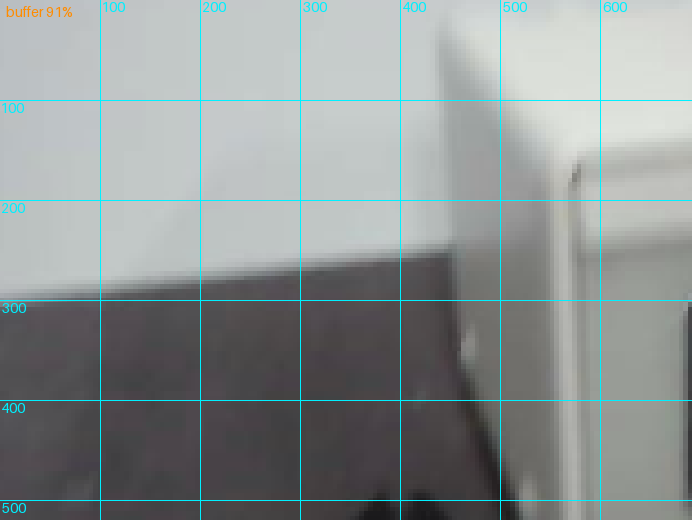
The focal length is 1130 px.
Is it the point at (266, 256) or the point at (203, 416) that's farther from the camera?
the point at (266, 256)
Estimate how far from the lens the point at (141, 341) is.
70.8 cm
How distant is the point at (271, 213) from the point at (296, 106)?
7.8 cm
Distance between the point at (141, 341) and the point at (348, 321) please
12.8 cm
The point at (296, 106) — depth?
74.8 cm
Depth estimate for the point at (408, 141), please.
76.1 cm
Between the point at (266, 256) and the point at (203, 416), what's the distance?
19.3 cm
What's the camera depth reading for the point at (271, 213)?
77.7 cm
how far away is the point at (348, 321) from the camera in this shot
70.3 cm
